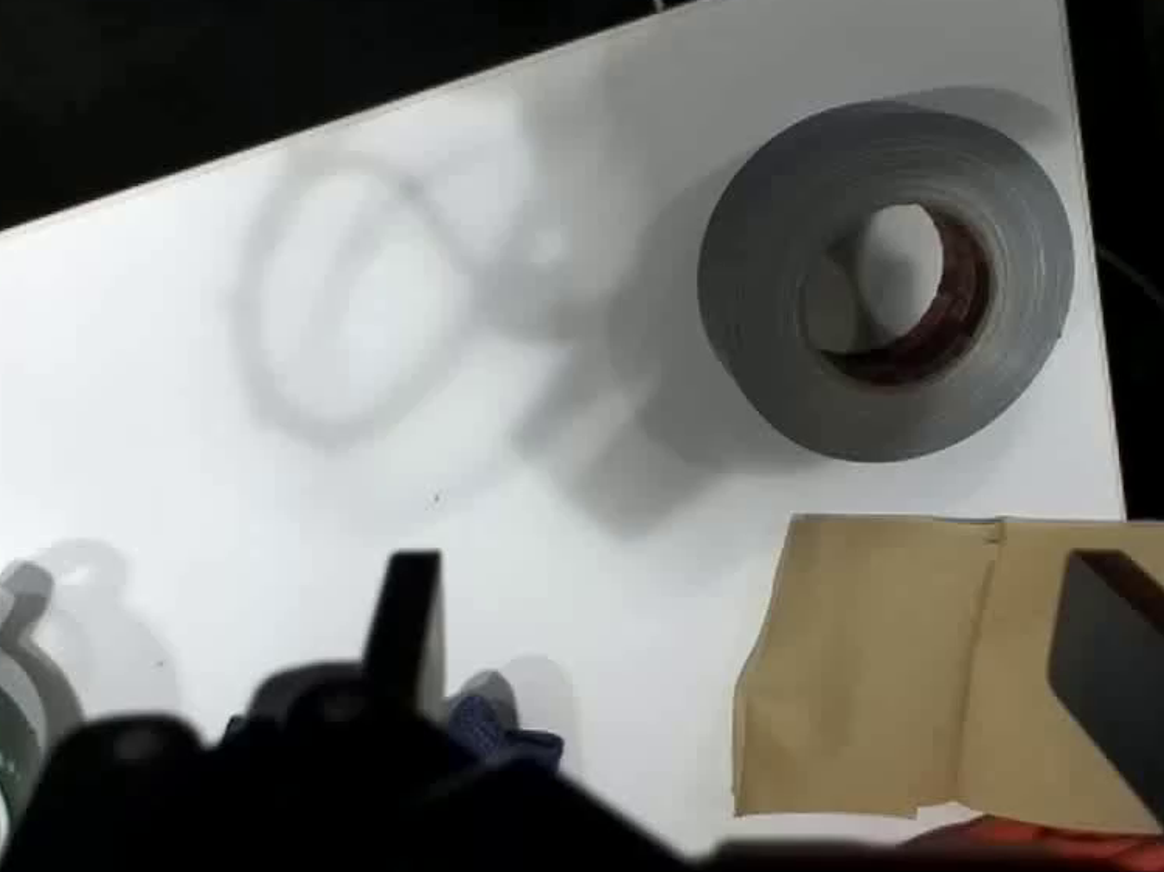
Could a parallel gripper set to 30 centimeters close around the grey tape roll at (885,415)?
yes
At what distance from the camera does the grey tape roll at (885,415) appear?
49.7 centimeters
